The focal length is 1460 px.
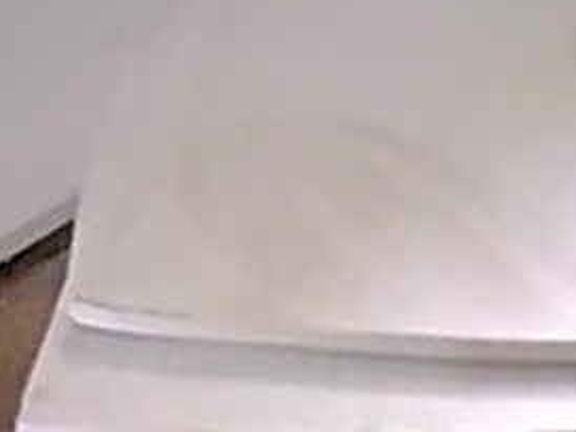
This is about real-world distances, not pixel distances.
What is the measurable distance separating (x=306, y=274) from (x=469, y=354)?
2.64 inches

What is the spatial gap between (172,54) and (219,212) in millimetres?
104

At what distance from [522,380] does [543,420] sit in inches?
0.64

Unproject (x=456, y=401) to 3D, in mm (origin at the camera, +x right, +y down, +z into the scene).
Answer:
(54, 59, 465)

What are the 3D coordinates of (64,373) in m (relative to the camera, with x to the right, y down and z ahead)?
(-0.073, 0.052, 0.488)

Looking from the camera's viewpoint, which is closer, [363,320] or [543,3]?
[363,320]

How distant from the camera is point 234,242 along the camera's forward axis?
521mm

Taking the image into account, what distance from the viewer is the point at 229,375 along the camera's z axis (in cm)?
47.9

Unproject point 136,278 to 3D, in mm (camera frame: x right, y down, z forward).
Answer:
(-52, 21, 508)

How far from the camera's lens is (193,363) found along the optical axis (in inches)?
19.01

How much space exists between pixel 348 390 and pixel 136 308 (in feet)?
0.26

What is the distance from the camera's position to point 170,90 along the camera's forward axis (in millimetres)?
590

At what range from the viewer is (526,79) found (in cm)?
56.3

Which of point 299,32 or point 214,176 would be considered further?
point 299,32

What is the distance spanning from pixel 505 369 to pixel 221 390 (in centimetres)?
9.2

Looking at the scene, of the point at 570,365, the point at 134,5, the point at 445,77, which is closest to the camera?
the point at 570,365

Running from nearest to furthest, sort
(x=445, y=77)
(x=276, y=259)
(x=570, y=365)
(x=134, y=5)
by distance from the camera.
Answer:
(x=570, y=365), (x=276, y=259), (x=445, y=77), (x=134, y=5)

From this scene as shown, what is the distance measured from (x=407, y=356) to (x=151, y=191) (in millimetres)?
126

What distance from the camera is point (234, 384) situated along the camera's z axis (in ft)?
1.57

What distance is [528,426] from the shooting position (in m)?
0.46

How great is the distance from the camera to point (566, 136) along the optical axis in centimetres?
53.7

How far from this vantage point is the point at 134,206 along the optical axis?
0.54 meters

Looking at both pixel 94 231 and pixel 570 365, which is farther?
pixel 94 231
